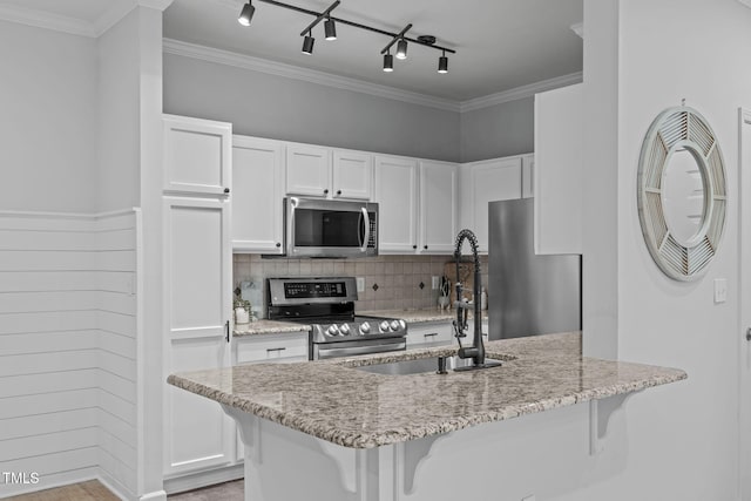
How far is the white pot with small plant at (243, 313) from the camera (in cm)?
450.0
